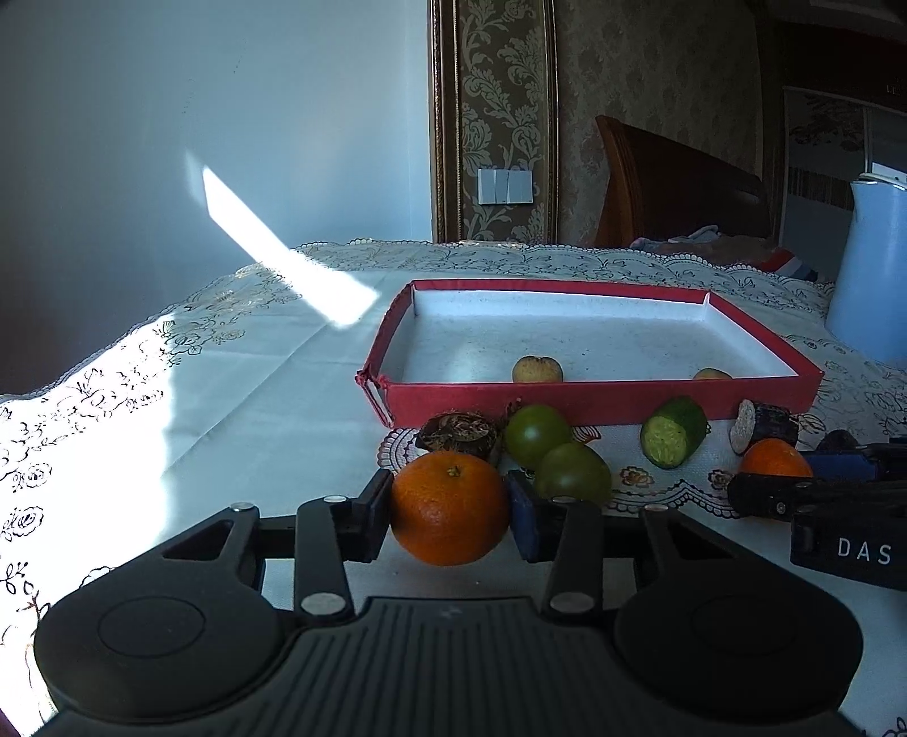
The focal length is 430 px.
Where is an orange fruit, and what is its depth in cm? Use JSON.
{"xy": [448, 500], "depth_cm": 12.4}
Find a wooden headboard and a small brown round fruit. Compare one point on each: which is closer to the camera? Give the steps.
Wooden headboard: at (666, 187), depth ≈ 126.5 cm
Small brown round fruit: at (533, 369), depth ≈ 24.7 cm
Depths: 24.7 < 126.5
Closer: small brown round fruit
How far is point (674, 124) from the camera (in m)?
1.354
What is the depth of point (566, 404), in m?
0.224
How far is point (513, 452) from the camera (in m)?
0.203
